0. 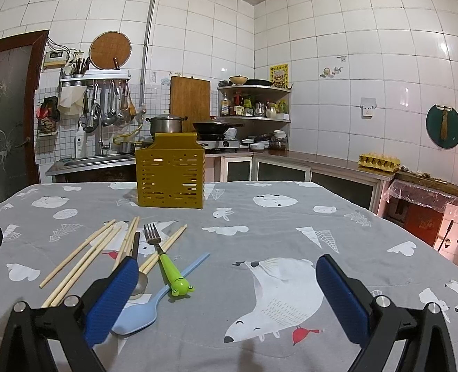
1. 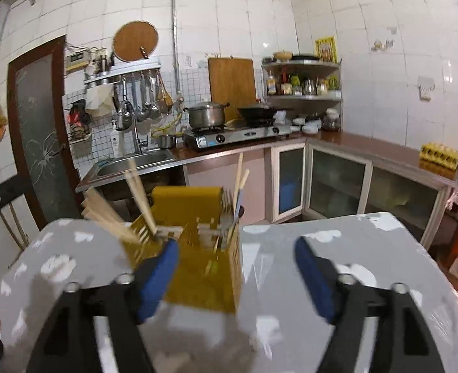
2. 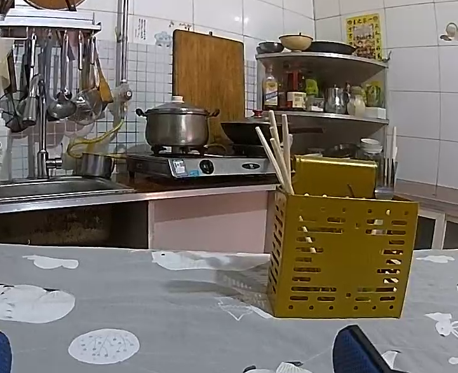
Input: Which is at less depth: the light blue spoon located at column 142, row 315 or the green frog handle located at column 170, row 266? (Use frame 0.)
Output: That would be the light blue spoon.
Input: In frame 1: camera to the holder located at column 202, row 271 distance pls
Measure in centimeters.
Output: It's 22.0 cm away.
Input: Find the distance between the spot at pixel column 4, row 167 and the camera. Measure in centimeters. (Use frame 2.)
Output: I'd say 132.6 cm.
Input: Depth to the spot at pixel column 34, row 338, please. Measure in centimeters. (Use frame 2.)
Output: 29.7 cm, roughly.
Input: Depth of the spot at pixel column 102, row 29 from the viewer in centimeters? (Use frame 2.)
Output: Roughly 157.2 cm from the viewpoint.
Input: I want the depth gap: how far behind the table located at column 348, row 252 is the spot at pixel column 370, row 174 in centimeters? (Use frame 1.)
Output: 63.5 cm more distance.
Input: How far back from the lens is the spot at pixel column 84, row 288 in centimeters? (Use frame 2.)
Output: Estimated at 41.8 cm.
